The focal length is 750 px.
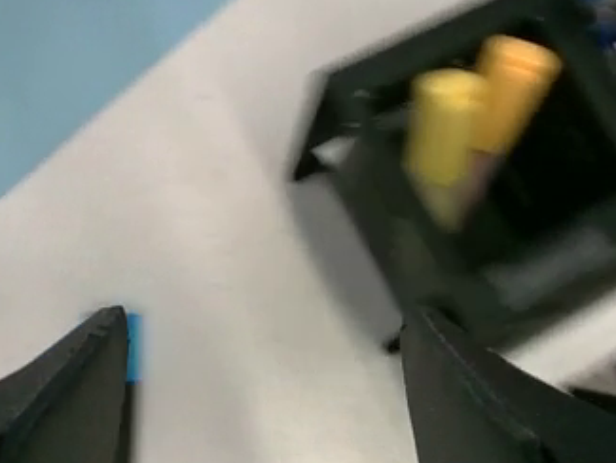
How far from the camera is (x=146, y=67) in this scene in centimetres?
39.5

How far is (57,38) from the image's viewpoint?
39.2 cm

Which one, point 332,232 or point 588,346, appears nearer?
point 588,346

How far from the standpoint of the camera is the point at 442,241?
0.258 m

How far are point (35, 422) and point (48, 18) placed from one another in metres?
0.352

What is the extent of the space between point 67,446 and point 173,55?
1.061 feet

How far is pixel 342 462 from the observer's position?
363 mm

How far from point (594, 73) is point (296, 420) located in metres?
0.206

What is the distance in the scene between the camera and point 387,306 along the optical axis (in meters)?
0.382

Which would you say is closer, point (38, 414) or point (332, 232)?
point (38, 414)

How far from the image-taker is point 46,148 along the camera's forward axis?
1.241 ft

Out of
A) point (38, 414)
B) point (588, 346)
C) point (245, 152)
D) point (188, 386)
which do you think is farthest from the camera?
point (245, 152)

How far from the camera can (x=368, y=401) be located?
0.371 metres

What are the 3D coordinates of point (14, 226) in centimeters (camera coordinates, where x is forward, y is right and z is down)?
(36.8, -14.8, -0.2)

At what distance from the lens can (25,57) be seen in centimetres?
38.7

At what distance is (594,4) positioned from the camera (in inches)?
10.71

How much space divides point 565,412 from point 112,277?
305 millimetres

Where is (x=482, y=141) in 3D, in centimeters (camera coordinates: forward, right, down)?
(29.4, 6.8, -3.5)

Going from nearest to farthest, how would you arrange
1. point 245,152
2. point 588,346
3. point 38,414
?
point 38,414 < point 588,346 < point 245,152

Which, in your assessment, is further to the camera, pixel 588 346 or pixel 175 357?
pixel 175 357

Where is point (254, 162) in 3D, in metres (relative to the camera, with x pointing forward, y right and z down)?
(0.391, -0.028, -0.036)

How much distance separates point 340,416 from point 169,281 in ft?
0.351

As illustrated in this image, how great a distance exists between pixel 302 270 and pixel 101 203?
10.8 centimetres
